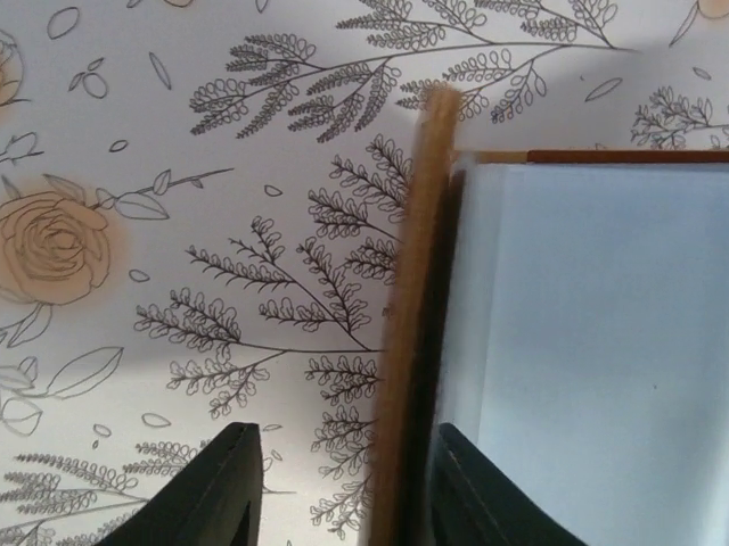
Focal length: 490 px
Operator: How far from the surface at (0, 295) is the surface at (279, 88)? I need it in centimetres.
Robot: 8.0 cm
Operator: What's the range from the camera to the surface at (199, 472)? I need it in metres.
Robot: 0.070 m
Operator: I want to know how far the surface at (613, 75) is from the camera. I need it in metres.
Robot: 0.129 m
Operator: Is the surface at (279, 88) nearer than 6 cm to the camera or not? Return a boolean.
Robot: False
